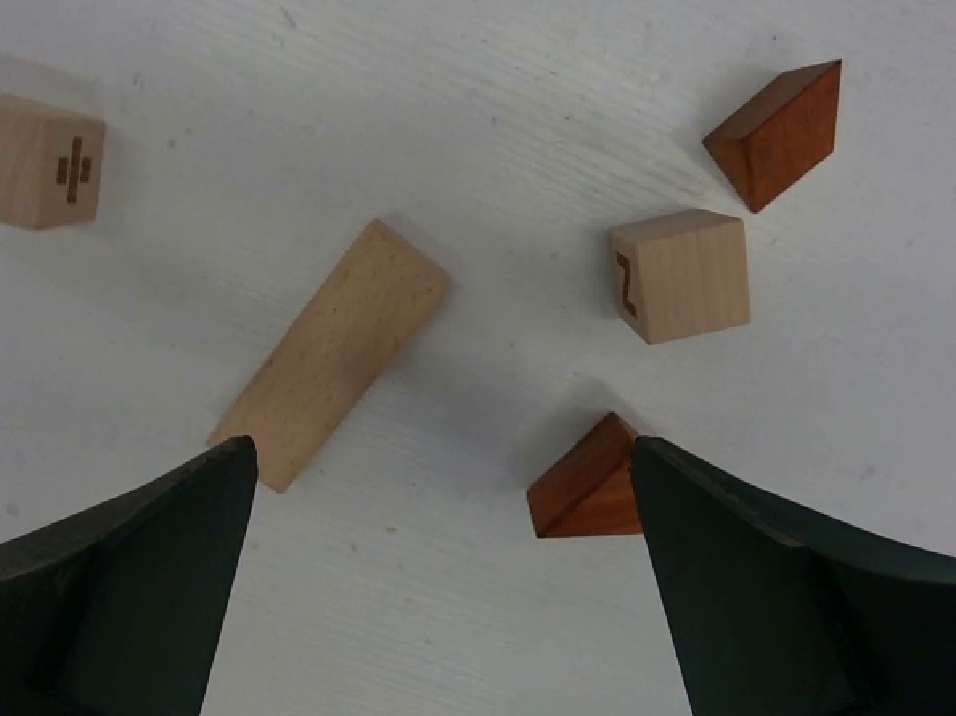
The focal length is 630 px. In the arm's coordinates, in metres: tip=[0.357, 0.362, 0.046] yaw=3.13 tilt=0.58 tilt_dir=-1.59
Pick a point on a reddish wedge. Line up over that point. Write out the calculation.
Reddish wedge: at (587, 485)
Where the gripper would land: (450, 364)
Gap right in the picture ≈ 0.042 m
Gap up in the picture ≈ -0.033 m
Picture right, in the arm's axes = (cos(yaw), sin(yaw)) = (cos(3.13), sin(3.13)) = (-1.000, 0.012)
Picture up, in the arm's axes = (-sin(yaw), cos(yaw)) = (-0.012, -1.000)
Move = gap right × picture right + gap up × picture up = 0.042 × (-1.000, 0.012) + (-0.033) × (-0.012, -1.000) = (-0.042, 0.034) m
Target = tip + move = (0.357, 0.362) + (-0.042, 0.034) = (0.315, 0.396) m
Length of the move = √((-0.042)² + 0.034²) = 0.054 m
Lined up already (within 0.02 m)? 0.054 ≥ 0.02, so no
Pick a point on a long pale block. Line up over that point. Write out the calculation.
Long pale block: at (333, 355)
Where the gripper would land: (450, 364)
Gap right in the picture ≈ -0.037 m
Gap up in the picture ≈ 0.005 m
Picture right, in the arm's axes = (cos(yaw), sin(yaw)) = (cos(3.13), sin(3.13)) = (-1.000, 0.012)
Picture up, in the arm's axes = (-sin(yaw), cos(yaw)) = (-0.012, -1.000)
Move = gap right × picture right + gap up × picture up = -0.037 × (-1.000, 0.012) + 0.005 × (-0.012, -1.000) = (0.037, -0.005) m
Target = tip + move = (0.357, 0.362) + (0.037, -0.005) = (0.394, 0.357) m
Length of the move = √(0.037² + (-0.005)²) = 0.037 m
Lined up already (within 0.02 m)? 0.037 ≥ 0.02, so no
